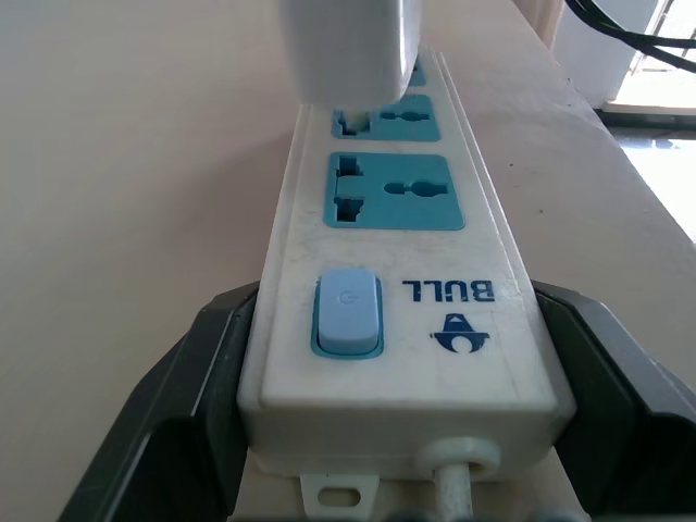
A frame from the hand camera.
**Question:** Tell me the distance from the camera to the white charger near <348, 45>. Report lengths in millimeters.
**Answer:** about 81 mm

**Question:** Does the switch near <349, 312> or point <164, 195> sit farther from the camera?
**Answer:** point <164, 195>

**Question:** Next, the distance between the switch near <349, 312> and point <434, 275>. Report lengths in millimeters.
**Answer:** about 21 mm

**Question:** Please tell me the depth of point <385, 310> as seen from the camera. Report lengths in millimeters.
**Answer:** about 81 mm

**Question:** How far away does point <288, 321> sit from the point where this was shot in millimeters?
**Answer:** about 81 mm

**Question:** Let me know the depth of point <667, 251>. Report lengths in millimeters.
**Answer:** about 143 mm

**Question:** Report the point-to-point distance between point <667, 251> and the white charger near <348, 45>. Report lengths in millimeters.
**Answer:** about 130 mm

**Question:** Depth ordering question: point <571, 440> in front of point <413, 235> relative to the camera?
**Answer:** yep

